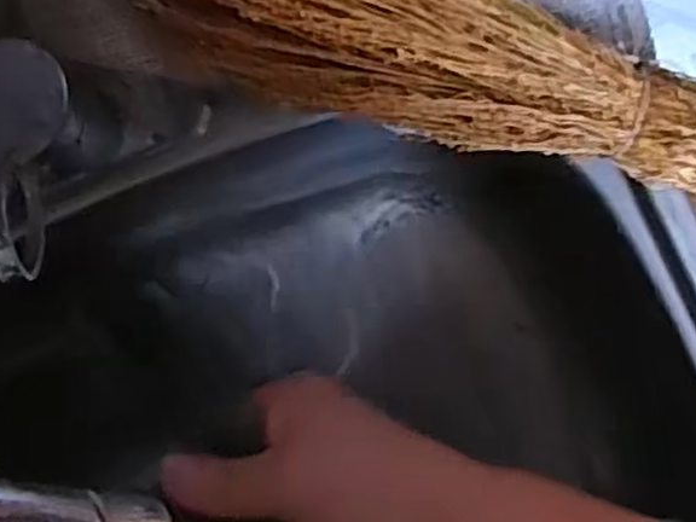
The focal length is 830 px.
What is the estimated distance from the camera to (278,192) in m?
0.501

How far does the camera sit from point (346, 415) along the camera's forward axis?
32.4 cm

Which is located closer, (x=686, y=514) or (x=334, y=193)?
(x=686, y=514)

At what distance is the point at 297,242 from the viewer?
50.8 cm

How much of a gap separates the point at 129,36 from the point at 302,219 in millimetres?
199

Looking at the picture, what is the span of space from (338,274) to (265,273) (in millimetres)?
45

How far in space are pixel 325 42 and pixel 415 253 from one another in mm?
216

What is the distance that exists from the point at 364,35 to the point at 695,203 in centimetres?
16.4

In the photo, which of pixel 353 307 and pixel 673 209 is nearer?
pixel 673 209

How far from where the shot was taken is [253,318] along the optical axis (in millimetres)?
509

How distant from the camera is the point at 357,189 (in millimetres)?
505

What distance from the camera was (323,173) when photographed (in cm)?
50.2

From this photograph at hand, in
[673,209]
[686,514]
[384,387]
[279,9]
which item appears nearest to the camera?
[279,9]

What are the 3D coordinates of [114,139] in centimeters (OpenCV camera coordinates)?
(-10.1, -5.2, 35.8)

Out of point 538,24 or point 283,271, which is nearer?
point 538,24

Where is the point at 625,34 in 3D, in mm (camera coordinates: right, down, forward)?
(116, -95, 343)

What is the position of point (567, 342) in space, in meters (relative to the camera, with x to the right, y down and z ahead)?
(0.128, 0.047, 0.485)

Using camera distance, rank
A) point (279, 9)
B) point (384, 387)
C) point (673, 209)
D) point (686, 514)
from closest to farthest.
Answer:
point (279, 9) < point (673, 209) < point (686, 514) < point (384, 387)

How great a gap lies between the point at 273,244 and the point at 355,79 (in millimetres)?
209

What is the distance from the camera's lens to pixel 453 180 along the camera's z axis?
48.8 centimetres

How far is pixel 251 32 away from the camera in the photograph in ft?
1.003

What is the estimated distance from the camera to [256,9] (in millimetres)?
304

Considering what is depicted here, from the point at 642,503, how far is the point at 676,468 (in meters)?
0.029
